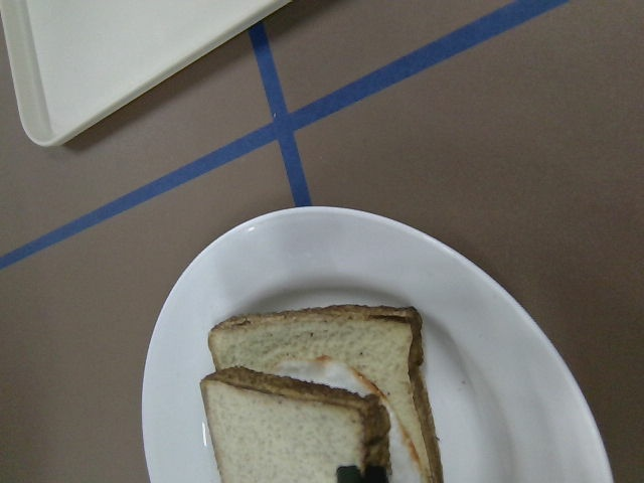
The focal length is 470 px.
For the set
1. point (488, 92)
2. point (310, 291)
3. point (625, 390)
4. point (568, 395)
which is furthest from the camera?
point (310, 291)

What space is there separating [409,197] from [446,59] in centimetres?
6.4

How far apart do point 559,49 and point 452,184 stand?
0.222 ft

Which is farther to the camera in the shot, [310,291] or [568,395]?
[310,291]

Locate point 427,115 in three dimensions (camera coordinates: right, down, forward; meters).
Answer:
(0.048, -0.057, 0.214)

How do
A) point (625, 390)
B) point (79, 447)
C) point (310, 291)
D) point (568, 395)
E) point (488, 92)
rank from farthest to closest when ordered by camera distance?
point (79, 447)
point (310, 291)
point (488, 92)
point (625, 390)
point (568, 395)

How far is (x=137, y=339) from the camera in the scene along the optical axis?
0.313 m

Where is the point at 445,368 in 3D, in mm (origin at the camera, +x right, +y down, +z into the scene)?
(53, 56, 203)

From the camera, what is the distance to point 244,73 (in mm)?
264

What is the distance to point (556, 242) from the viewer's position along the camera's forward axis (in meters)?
0.189

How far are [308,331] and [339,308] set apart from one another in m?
0.018

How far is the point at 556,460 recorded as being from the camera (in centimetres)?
16.9

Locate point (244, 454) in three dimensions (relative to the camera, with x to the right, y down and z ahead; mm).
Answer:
(-31, 85, 184)

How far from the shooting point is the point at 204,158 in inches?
11.02

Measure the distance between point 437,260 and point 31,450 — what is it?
383 millimetres

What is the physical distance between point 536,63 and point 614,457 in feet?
0.527

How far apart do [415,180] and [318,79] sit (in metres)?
0.075

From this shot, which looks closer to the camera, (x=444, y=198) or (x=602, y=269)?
(x=602, y=269)

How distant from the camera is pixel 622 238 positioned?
7.02 inches

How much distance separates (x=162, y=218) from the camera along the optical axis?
29.8cm

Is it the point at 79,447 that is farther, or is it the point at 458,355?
the point at 79,447

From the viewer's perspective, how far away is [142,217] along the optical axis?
307 mm

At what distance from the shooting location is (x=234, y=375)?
0.195m
